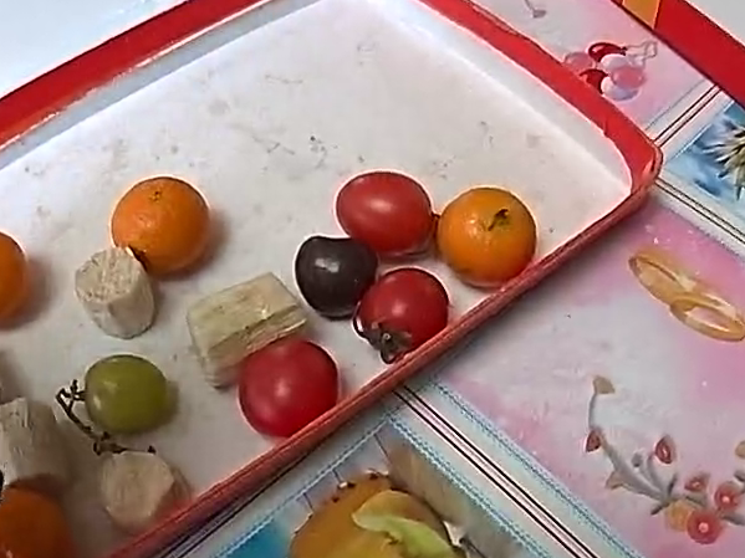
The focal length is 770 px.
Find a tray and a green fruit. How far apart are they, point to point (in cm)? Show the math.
Tray: at (337, 64), depth ~ 33.4 cm
Green fruit: at (131, 394), depth ~ 24.2 cm
Difference in the image plane ~ 16.5 cm
Depth difference = 33.4 - 24.2 = 9.2 cm
Straight-line distance = sqrt(difference in the image plane**2 + depth difference**2) = sqrt(16.5**2 + 9.2**2) = 18.9 cm
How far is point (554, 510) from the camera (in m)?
0.227
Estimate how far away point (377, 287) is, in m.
0.249
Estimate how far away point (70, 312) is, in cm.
28.1
